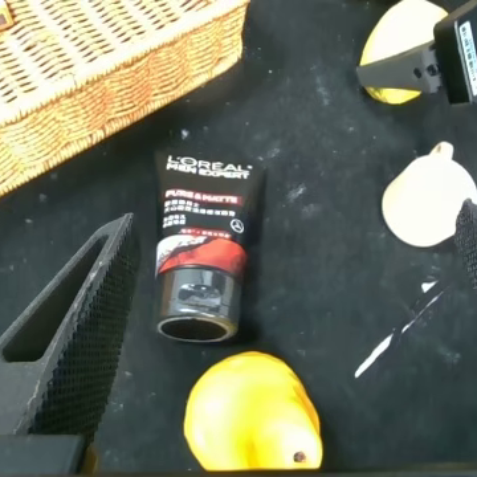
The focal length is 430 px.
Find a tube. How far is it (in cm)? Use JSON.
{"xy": [208, 187], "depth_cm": 27.5}
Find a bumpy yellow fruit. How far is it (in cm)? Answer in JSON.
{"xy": [252, 418], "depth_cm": 19.4}
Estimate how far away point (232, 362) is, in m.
0.227
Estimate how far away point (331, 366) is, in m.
0.273
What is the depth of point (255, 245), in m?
0.289
